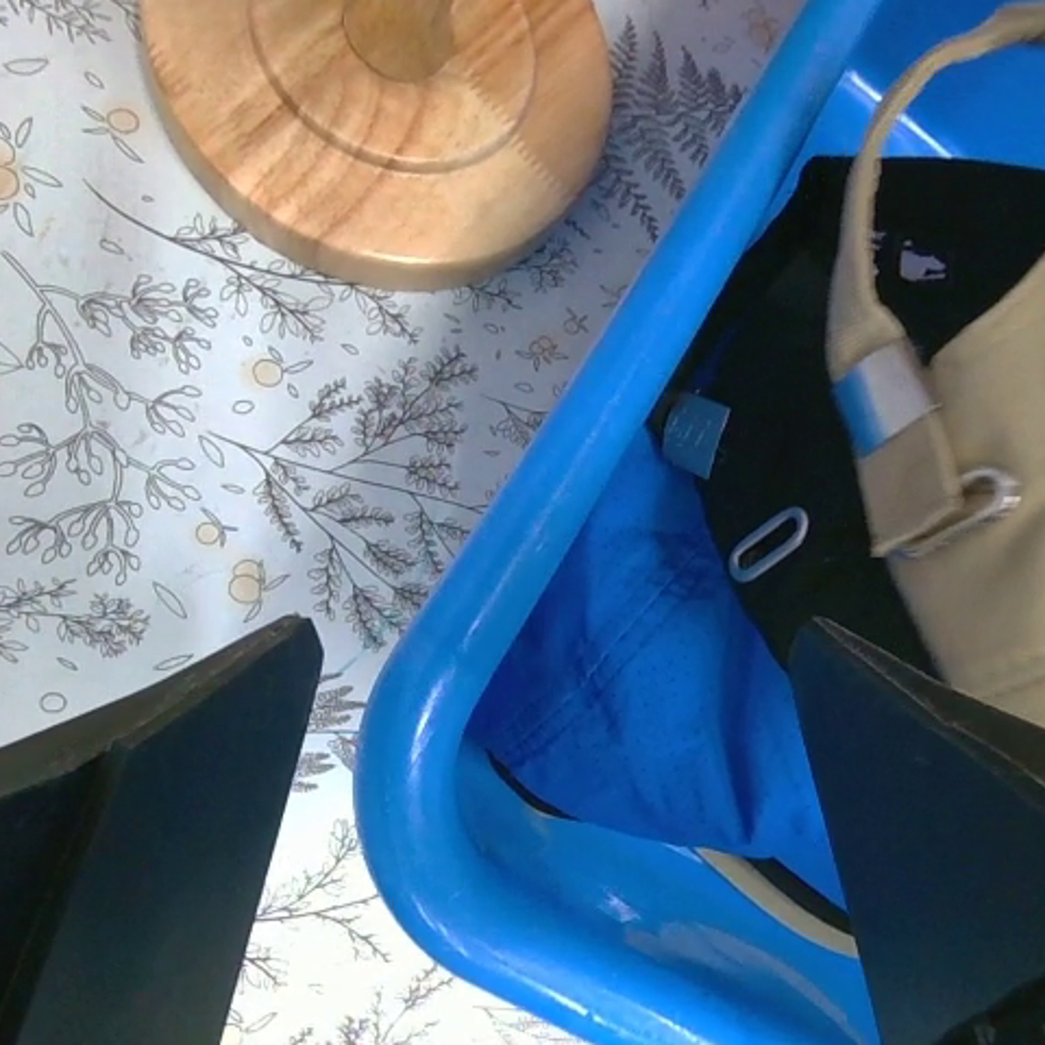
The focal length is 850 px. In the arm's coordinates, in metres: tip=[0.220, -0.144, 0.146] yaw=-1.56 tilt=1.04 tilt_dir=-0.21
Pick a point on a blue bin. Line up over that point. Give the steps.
Blue bin: at (608, 935)
Where the gripper would land: (526, 639)
Error right in the picture: about 0.018 m
Error up in the picture: about -0.057 m
Picture right, in the arm's axes = (cos(yaw), sin(yaw)) = (cos(-1.56), sin(-1.56)) = (0.011, -1.000)
Picture up, in the arm's axes = (-sin(yaw), cos(yaw)) = (1.000, 0.011)
Move = error right * picture right + error up * picture up = 0.018 * (0.011, -1.000) + (-0.057) * (1.000, 0.011) = (-0.057, -0.019) m
New position = tip + move = (0.220, -0.144) + (-0.057, -0.019) = (0.163, -0.163) m
Length of the move = sqrt((-0.057)^2 + (-0.019)^2) = 0.060 m
Lined up before the move (within 0.02 m)? 0.060 >= 0.02, so no
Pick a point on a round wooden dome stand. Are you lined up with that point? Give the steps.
Round wooden dome stand: at (397, 142)
Where the gripper would land: (526, 639)
Error right in the picture: about -0.013 m
Error up in the picture: about 0.155 m
Picture right, in the arm's axes = (cos(yaw), sin(yaw)) = (cos(-1.56), sin(-1.56)) = (0.011, -1.000)
Picture up, in the arm's axes = (-sin(yaw), cos(yaw)) = (1.000, 0.011)
Move = error right * picture right + error up * picture up = -0.013 * (0.011, -1.000) + 0.155 * (1.000, 0.011) = (0.155, 0.015) m
New position = tip + move = (0.220, -0.144) + (0.155, 0.015) = (0.375, -0.129) m
Length of the move = sqrt(0.155^2 + 0.015^2) = 0.156 m
Lined up (within 0.02 m)? 0.156 >= 0.02, so no
